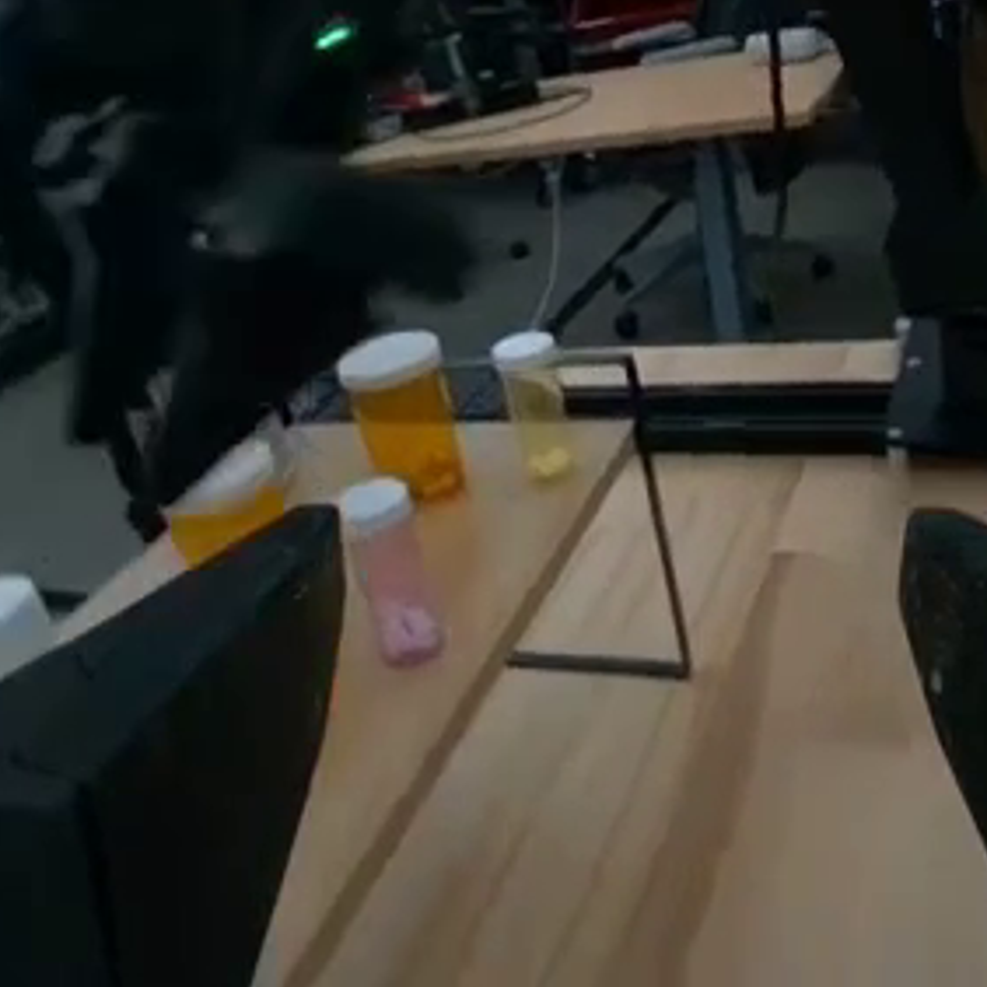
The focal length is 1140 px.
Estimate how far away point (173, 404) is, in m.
0.29
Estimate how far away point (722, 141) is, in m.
2.58
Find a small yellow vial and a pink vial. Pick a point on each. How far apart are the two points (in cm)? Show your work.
Small yellow vial: at (523, 355), depth ≈ 47.6 cm
Pink vial: at (376, 502), depth ≈ 37.7 cm
Gap across the image ≈ 6.9 cm
Depth gap = 47.6 − 37.7 = 9.9 cm
Straight-line distance = √(gap across the image² + depth gap²) = √(6.9² + 9.9²) = 12.1 cm
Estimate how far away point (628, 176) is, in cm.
398.7
